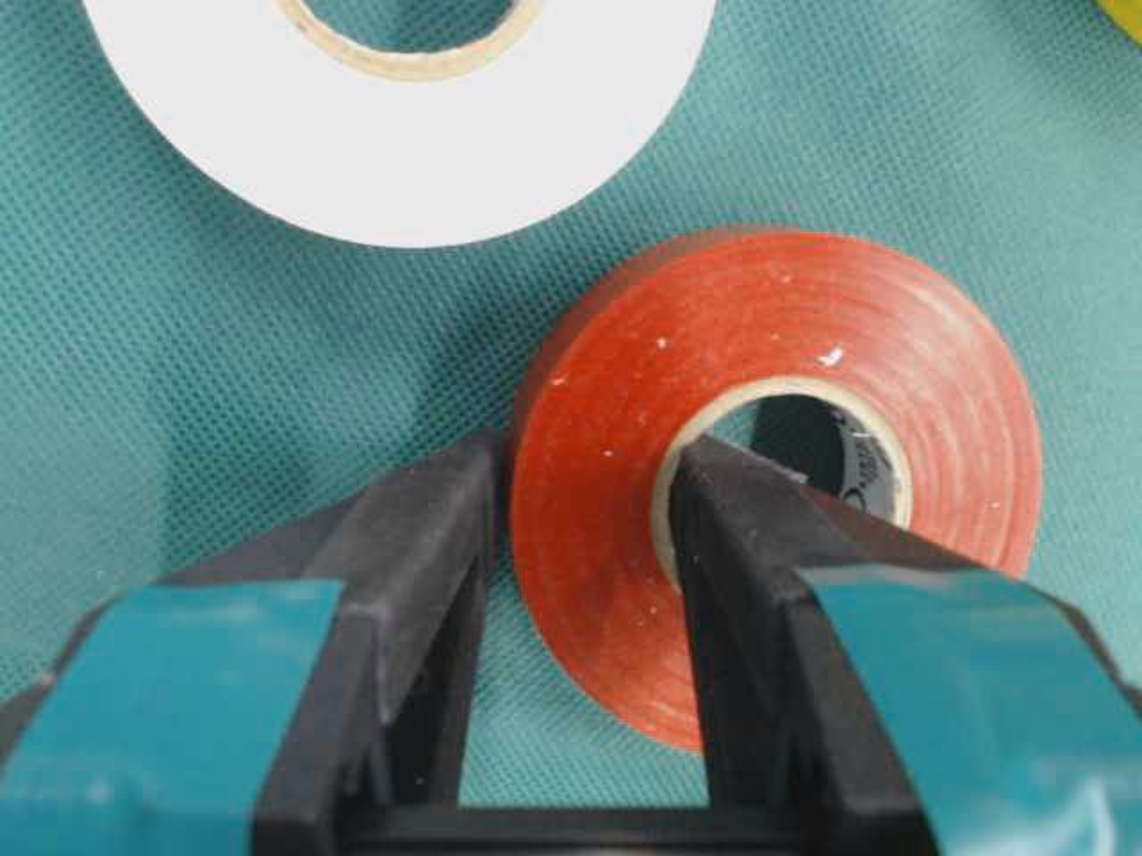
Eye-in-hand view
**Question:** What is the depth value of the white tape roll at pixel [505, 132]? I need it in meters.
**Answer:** approx. 0.135 m

